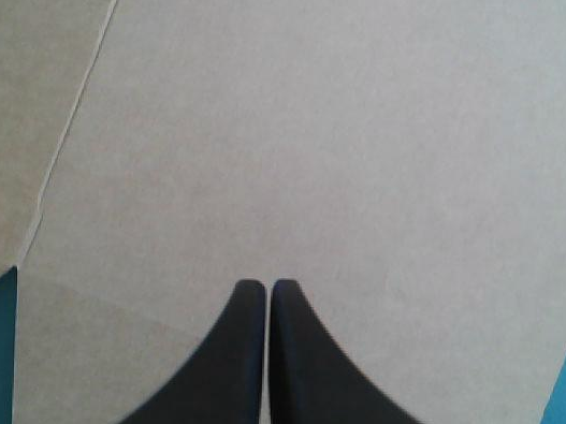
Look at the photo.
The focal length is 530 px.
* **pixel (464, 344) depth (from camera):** 29 centimeters
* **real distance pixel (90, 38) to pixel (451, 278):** 23 centimeters
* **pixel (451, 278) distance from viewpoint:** 28 centimeters
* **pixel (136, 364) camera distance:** 29 centimeters
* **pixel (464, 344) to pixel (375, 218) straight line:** 8 centimeters
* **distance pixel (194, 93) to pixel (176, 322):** 12 centimeters
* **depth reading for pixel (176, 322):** 28 centimeters
